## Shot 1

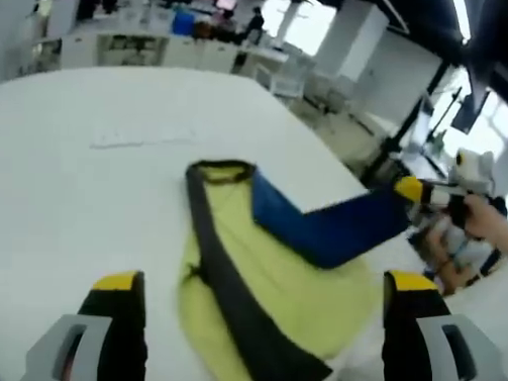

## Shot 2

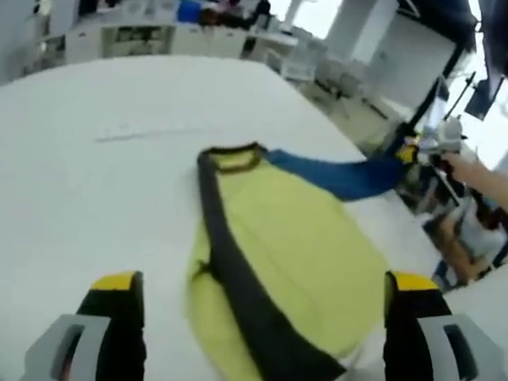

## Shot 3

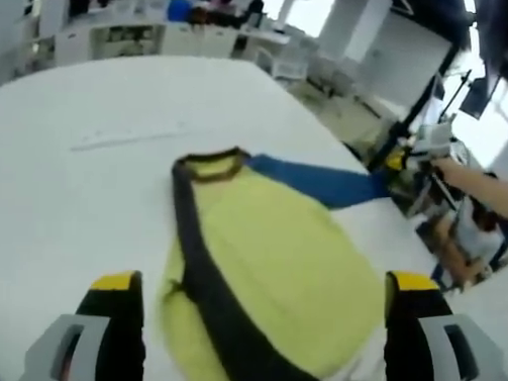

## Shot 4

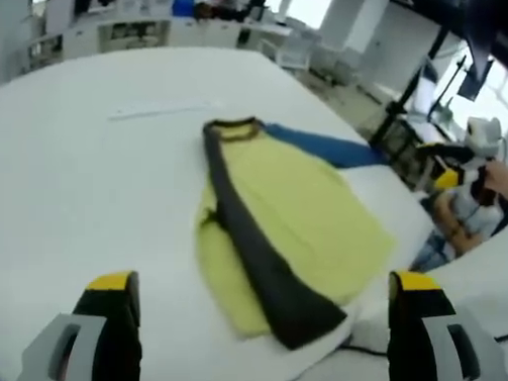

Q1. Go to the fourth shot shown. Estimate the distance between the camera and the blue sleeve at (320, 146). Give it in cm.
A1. 52.7 cm

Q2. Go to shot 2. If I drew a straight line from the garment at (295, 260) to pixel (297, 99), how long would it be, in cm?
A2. 66.3 cm

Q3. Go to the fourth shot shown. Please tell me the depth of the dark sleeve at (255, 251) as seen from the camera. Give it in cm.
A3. 28.7 cm

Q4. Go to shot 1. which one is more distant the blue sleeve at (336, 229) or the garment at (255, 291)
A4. The blue sleeve

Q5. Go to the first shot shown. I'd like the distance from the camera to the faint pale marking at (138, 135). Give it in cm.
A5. 43.7 cm

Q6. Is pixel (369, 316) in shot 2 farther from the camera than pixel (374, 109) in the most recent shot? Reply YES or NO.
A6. NO

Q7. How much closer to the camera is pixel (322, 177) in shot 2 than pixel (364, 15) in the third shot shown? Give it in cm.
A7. 203.8 cm

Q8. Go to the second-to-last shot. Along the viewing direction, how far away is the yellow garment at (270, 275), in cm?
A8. 29.3 cm

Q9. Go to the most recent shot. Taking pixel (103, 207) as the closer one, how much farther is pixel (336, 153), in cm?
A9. 25.9 cm

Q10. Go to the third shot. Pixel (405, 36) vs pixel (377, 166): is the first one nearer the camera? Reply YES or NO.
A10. NO

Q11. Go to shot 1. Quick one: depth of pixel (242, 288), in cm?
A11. 28.0 cm

